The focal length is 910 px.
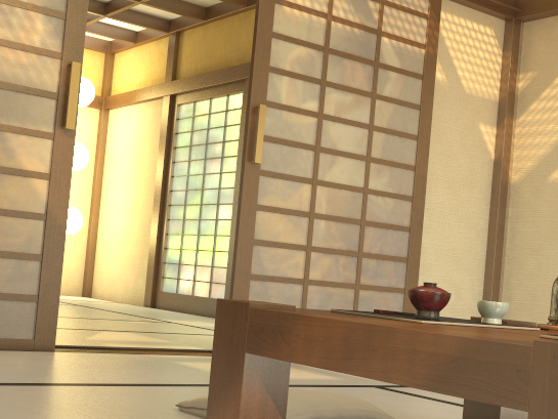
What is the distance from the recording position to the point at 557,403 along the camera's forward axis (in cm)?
134

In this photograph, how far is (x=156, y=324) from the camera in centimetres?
659

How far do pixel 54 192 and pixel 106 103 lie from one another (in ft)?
22.3

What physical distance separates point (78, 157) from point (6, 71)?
19.7ft

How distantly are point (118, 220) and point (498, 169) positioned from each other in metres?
5.39

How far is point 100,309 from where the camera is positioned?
7.90 metres

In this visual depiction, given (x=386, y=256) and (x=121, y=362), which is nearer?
(x=121, y=362)

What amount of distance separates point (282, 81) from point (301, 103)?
17cm

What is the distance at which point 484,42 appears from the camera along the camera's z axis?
5918 mm

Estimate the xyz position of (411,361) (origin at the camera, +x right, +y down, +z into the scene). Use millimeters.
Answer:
(229, 263, 1575)

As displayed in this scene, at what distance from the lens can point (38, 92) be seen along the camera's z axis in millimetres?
3971

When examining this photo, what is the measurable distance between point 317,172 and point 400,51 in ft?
3.12

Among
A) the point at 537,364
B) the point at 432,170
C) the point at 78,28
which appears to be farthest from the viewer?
the point at 432,170

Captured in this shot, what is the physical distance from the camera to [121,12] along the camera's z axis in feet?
30.5

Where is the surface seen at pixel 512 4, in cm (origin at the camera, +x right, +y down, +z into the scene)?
(150, -132, 598)

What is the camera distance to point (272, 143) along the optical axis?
475 centimetres

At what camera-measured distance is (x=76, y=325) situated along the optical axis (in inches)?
225

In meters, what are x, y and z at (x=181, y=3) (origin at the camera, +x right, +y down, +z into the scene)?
(-0.95, -2.00, 8.91)

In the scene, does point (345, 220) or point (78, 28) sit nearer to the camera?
point (78, 28)

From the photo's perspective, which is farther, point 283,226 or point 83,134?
point 83,134

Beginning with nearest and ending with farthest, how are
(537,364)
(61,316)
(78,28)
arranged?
(537,364) → (78,28) → (61,316)

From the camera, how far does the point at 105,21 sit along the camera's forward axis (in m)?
9.88

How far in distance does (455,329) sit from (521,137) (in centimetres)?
441
